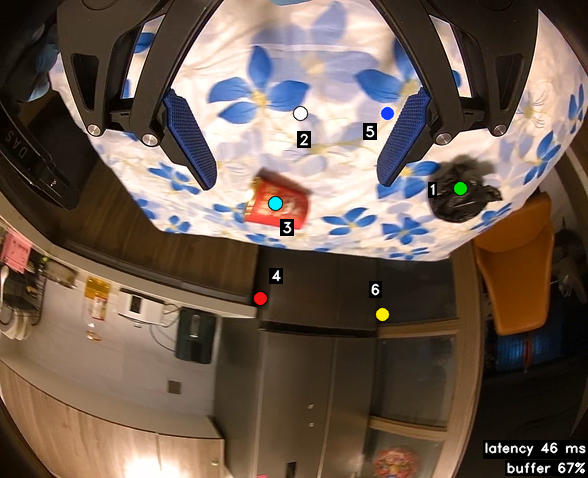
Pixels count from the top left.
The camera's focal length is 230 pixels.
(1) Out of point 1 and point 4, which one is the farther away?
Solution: Point 4 is further.
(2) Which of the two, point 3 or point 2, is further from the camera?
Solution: Probably point 3.
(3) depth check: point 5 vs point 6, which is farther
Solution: Point 6 is further away.
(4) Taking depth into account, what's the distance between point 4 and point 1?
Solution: Looks like 86.6 centimetres.
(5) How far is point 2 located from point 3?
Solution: Looks like 12.2 centimetres.
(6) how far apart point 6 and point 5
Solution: Roughly 128.3 centimetres.
